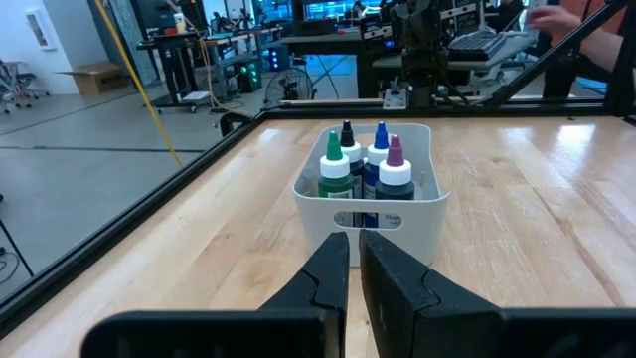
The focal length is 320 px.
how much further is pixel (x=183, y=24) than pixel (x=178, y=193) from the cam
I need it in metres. 3.10
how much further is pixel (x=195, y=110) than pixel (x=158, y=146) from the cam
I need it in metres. 1.01
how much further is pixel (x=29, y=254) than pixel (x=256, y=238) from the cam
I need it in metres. 1.37
